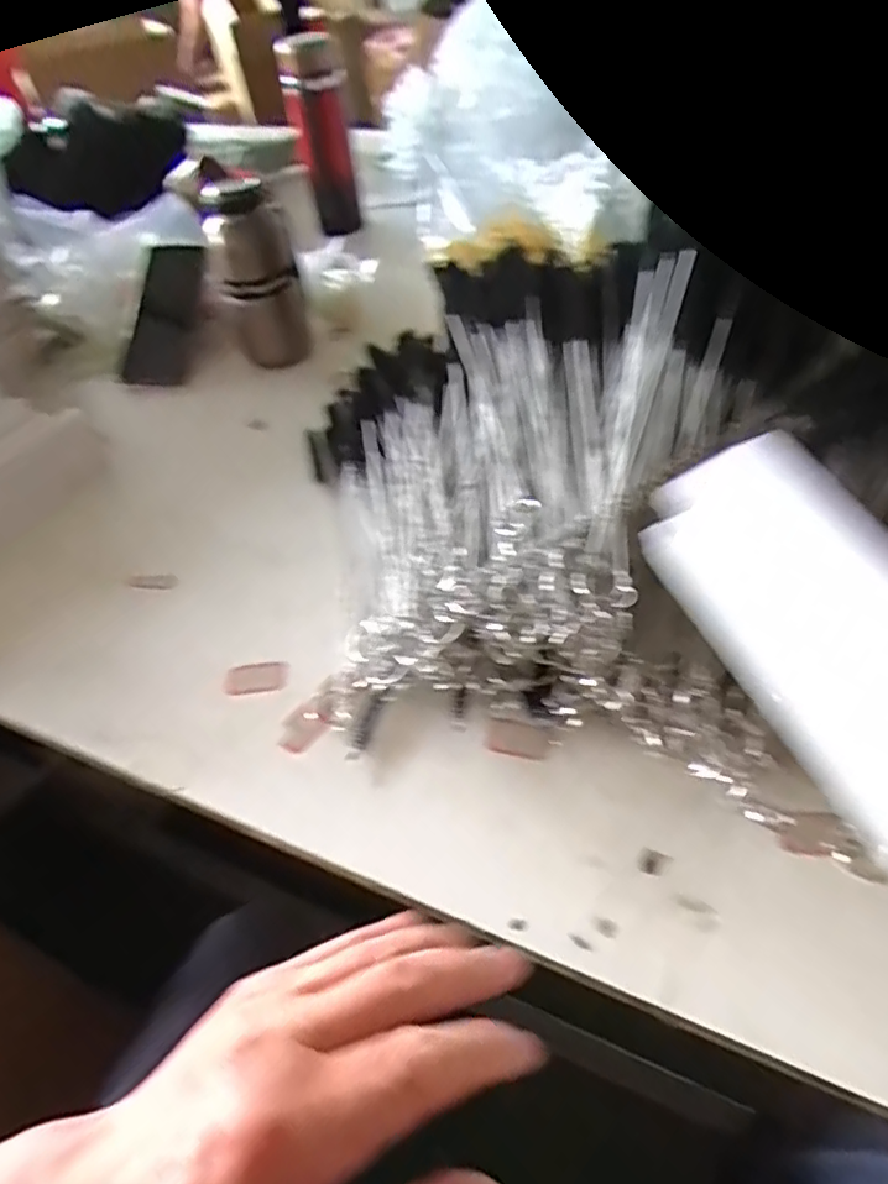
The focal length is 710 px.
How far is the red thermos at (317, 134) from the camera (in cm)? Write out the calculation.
Opposite edges: (301, 31), (343, 236)
True size parallel to the image plane ~ 26.8 cm
Size in pixels = sqrt((343 - 301)**2 + (236 - 31)**2) = 209 px
Distance = focal length * true size / size in pixels = 710 * 26.8 / 209 = 91.0 cm
